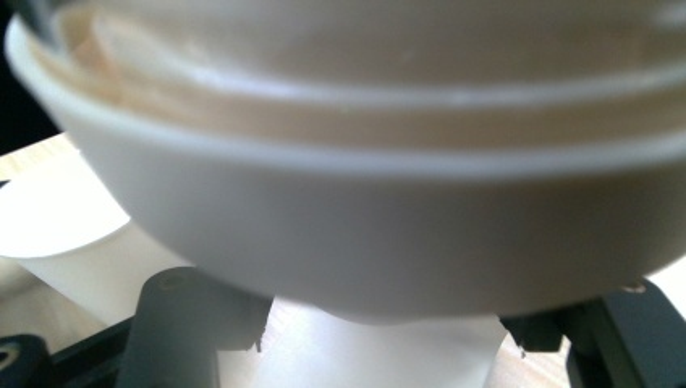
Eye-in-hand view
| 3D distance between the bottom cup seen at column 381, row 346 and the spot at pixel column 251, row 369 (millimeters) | 69 |
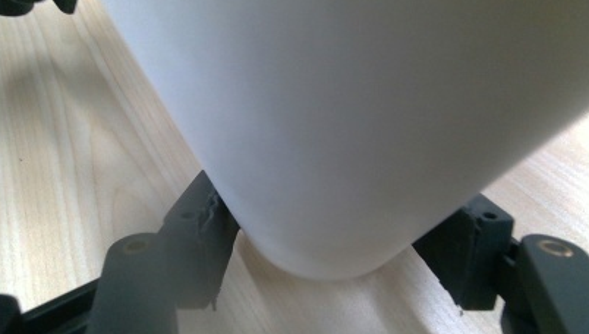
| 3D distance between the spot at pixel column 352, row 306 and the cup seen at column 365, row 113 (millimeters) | 79 |
